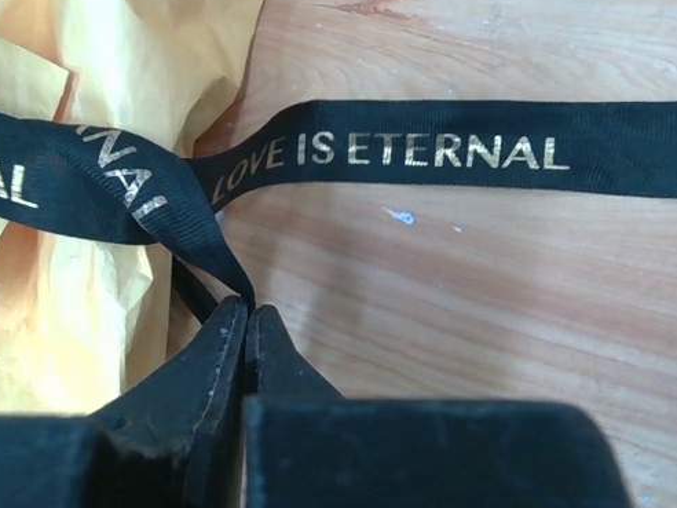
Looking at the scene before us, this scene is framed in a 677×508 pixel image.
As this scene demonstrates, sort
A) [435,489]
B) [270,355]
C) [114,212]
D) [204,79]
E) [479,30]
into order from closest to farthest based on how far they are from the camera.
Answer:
[435,489] → [270,355] → [114,212] → [204,79] → [479,30]

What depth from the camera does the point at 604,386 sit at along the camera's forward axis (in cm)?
15.5

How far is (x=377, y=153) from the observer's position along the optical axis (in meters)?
0.18

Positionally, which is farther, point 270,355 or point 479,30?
point 479,30

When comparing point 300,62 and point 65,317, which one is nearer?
point 65,317

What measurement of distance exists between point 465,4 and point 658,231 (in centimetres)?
8.5

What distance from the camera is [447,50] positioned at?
0.590 feet

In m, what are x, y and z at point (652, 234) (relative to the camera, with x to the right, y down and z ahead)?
(0.079, -0.005, 0.158)

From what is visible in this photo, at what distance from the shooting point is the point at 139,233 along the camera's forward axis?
5.39 inches

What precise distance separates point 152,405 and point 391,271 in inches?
4.06

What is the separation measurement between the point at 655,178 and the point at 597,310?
37mm

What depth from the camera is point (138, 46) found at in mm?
136

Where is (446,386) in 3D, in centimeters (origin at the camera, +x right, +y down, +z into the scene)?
(2.9, 3.6, 16.4)

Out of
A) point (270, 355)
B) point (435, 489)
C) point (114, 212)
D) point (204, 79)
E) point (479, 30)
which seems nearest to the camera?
point (435, 489)

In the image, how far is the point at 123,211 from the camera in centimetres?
13.3

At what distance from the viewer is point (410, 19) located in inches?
7.28

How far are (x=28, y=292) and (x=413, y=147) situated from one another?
11.7cm

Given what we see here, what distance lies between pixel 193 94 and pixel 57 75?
34 millimetres

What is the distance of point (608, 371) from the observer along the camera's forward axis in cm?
15.5

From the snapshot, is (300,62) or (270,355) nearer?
(270,355)

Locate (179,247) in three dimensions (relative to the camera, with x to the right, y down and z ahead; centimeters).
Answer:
(-3.6, -0.2, 13.1)

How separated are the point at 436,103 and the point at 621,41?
51mm

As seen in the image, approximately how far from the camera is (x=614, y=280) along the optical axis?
159 millimetres
